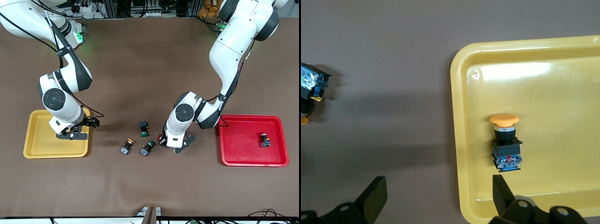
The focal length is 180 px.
Query: Measure pixel (412,83) to the yellow button near (505,142), straight line. A rough figure will do. Reply in plain English.
Result: Approximately 156 millimetres.
Query: What is the depth value of pixel (490,49)? A rough figure will do. Reply in plain English.
Result: Looks like 230 millimetres.
Query: How far away does pixel (528,164) sit from the point where this was shot? A rough figure will do. Reply in plain English.
Result: Around 287 millimetres.
Query: What distance separates the yellow button near (505,142) from the camera? A rough figure will do. Reply in plain English.
Result: I'd estimate 253 millimetres.
Query: Can you estimate how far pixel (338,132) is from pixel (528,164)? A rough figure will do. Reply in plain English.
Result: ~296 millimetres
Query: Find out if pixel (412,83) is farther than 180 millimetres from the camera
Result: Yes.
Query: Is pixel (338,132) nearer than 640 millimetres to the camera or not?
Result: Yes.
Query: how far pixel (321,66) from pixel (509,67)
A rough figure will do. Reply in plain English.
Result: I get 268 millimetres.
